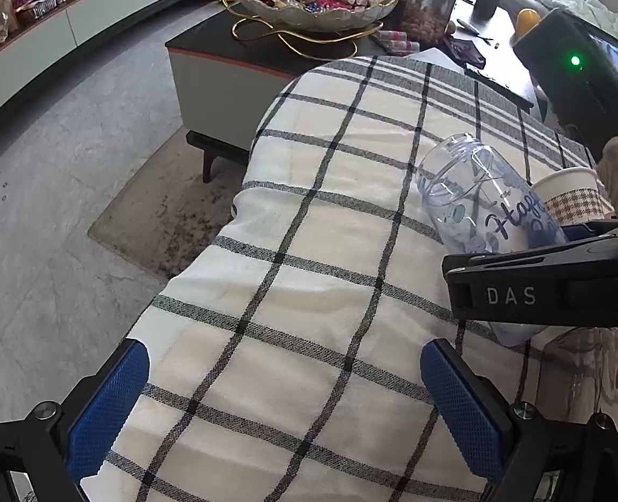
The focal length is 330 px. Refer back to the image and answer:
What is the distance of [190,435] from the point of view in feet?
0.461

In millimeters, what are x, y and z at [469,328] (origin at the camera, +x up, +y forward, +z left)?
(-49, 186, -102)

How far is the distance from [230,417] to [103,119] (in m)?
1.166

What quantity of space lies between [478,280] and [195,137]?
26.84 inches

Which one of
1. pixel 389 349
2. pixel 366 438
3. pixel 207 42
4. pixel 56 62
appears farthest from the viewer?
pixel 56 62

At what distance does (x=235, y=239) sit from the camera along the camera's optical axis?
0.196 m

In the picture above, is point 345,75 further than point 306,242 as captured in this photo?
Yes

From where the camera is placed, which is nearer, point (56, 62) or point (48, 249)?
point (48, 249)

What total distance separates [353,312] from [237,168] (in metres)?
0.741

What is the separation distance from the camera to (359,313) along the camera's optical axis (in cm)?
18.2

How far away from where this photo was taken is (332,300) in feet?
0.604

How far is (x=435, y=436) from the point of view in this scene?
154mm

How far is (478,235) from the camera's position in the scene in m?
0.163

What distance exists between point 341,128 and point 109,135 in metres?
0.968

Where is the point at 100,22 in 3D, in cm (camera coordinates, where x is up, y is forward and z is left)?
(95.5, 90.5, 83.9)

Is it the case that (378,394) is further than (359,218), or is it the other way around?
(359,218)

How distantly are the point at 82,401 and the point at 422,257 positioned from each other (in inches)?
7.76

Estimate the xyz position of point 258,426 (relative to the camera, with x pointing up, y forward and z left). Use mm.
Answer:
(-89, 148, 24)

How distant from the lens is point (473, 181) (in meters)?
0.164

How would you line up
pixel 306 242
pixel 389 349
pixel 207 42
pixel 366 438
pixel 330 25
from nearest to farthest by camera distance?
pixel 366 438
pixel 389 349
pixel 306 242
pixel 330 25
pixel 207 42

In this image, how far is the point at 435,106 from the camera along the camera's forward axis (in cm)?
28.8

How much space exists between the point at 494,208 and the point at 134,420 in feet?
0.725

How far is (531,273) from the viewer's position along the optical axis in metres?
0.091
